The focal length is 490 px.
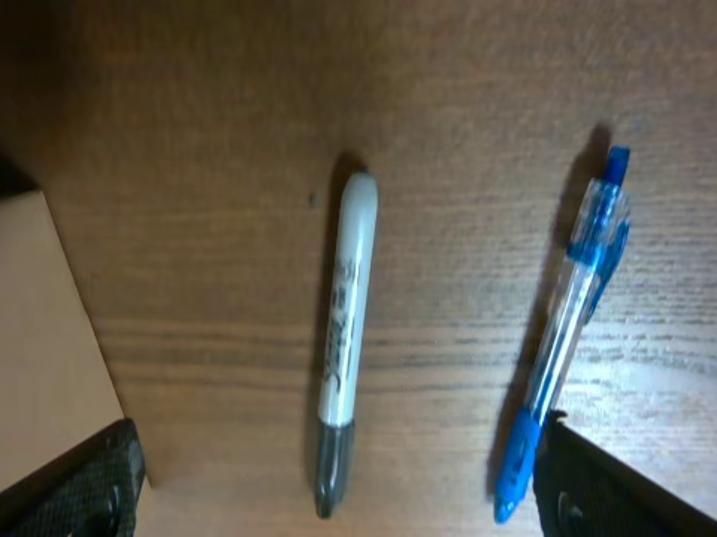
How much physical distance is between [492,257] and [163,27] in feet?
0.39

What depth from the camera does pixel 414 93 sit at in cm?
13.6

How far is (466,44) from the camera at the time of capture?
13.1cm

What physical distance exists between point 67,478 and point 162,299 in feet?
0.34

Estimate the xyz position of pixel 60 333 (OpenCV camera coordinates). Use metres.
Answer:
(-0.097, 0.021, 0.153)

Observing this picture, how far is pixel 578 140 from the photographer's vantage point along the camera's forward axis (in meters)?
0.14

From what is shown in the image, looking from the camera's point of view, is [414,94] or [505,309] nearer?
[414,94]

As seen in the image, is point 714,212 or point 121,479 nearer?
point 121,479

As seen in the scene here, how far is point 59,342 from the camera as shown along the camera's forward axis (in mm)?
152

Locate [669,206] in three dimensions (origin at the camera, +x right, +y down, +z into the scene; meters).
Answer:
(0.092, -0.018, 0.146)

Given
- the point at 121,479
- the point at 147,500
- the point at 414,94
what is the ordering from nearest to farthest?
the point at 121,479
the point at 414,94
the point at 147,500

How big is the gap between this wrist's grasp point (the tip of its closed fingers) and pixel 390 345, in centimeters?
7.6

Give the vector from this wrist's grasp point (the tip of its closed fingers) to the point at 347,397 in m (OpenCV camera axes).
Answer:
(0.000, 0.010, 0.074)

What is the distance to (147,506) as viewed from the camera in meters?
0.21

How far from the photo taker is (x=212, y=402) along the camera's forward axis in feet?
0.60

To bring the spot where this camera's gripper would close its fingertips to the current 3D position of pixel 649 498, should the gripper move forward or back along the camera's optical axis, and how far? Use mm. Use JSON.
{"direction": "back", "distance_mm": 29}

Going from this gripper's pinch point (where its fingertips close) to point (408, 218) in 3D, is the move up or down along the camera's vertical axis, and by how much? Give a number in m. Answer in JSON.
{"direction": "up", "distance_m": 0.050}

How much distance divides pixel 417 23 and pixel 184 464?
18.3 centimetres

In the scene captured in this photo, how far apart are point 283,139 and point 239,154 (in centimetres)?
1.4

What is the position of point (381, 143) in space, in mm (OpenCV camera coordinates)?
(7, -36, 142)

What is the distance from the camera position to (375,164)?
14.5 cm

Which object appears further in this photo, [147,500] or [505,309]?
[147,500]

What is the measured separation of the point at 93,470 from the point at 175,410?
0.12m

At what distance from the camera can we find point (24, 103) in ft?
0.46

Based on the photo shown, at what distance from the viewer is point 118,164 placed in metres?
0.15

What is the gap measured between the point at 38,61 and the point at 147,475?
0.527ft

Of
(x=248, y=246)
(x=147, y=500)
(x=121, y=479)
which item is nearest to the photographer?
(x=121, y=479)
